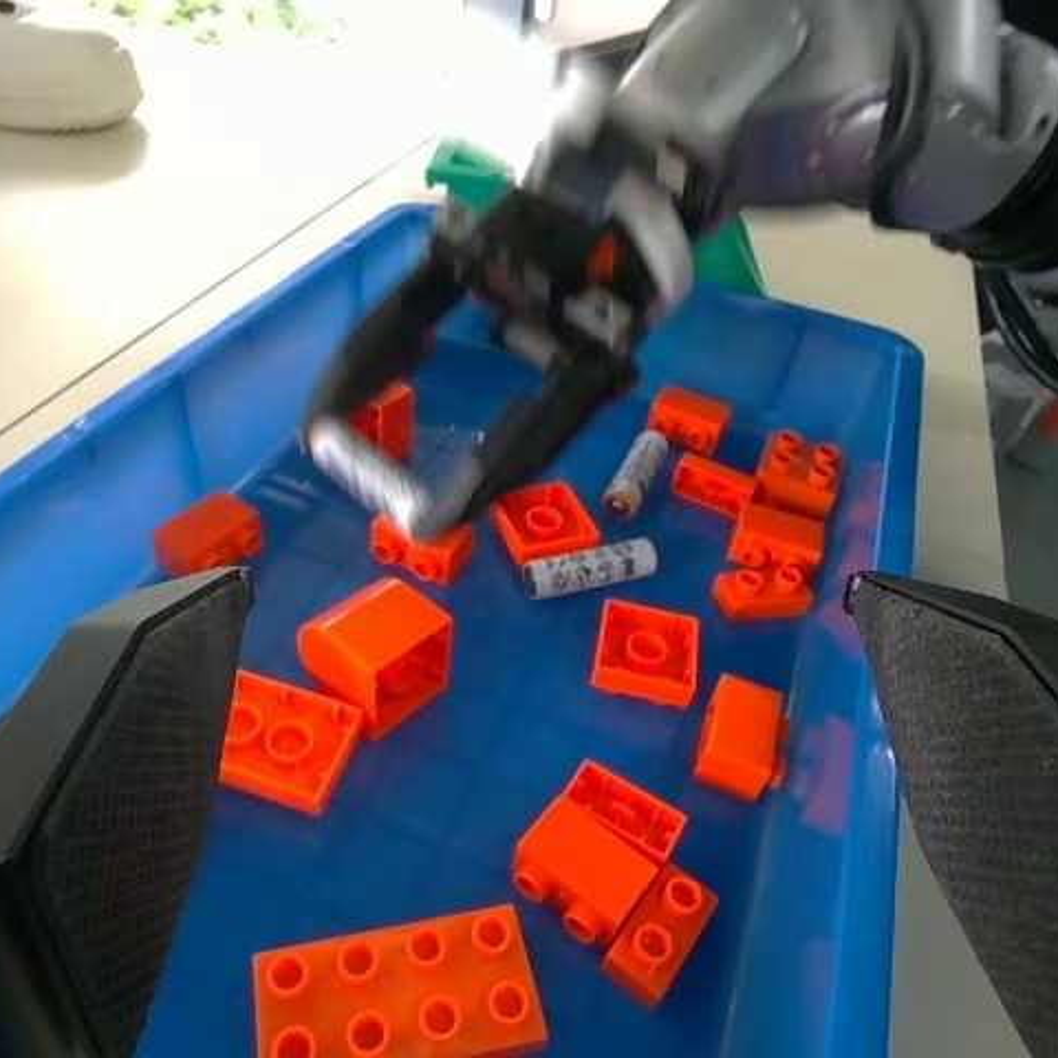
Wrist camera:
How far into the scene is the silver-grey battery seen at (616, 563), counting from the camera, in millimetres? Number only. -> 282
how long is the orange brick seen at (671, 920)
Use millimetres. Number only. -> 29
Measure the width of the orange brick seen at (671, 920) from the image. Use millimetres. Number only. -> 14
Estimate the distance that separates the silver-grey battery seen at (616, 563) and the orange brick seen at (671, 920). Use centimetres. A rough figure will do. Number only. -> 12
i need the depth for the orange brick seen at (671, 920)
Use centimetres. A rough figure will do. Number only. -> 20
